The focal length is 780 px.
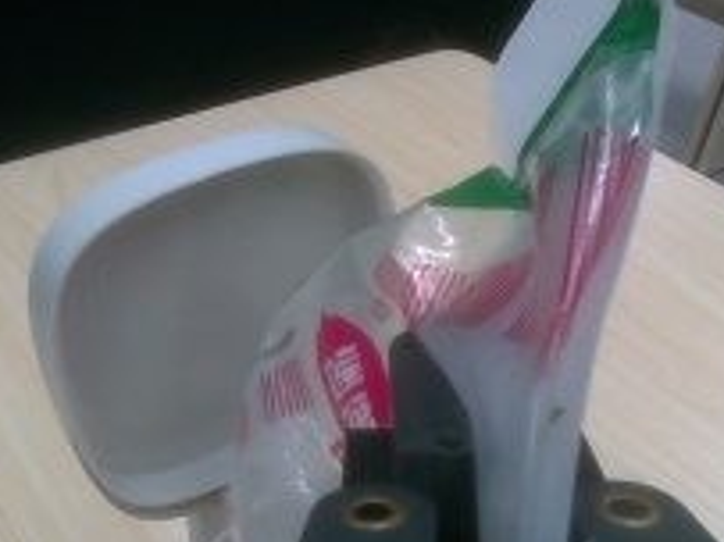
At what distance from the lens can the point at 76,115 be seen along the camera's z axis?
52.1cm

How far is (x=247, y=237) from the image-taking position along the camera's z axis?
0.147 metres

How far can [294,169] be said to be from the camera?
0.143 metres

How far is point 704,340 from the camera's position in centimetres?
37.7

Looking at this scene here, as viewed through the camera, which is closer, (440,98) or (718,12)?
(440,98)

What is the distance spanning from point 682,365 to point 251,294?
27.6 cm

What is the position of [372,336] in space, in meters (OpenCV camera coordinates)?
(0.002, 0.011, 0.128)

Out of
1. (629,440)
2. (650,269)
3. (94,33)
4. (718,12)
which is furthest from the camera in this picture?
(718,12)

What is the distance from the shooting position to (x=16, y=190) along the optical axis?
435 millimetres

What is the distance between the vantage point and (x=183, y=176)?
0.426 feet

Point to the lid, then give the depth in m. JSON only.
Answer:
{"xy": [197, 315], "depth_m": 0.148}

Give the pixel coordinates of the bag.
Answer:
(554, 208)

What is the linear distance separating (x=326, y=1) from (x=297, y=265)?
0.497 metres

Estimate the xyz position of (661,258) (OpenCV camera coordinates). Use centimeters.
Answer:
(16.7, -0.7, 42.9)

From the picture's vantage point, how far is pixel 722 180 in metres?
1.829

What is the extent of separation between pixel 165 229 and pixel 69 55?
42.1 cm

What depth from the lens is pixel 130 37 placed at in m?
0.525

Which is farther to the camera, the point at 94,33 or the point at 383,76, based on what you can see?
the point at 383,76

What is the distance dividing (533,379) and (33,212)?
39.4cm
